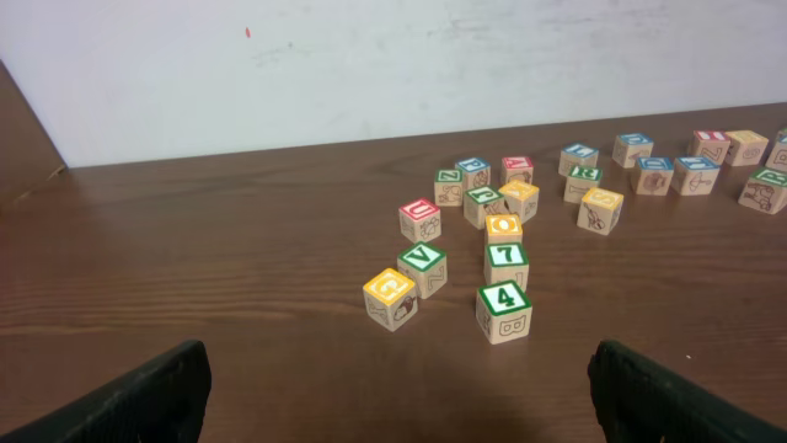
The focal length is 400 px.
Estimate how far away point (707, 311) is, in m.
0.294
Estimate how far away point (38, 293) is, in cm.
38.4
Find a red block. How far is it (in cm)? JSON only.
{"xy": [417, 214], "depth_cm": 38.0}
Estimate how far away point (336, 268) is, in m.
0.374
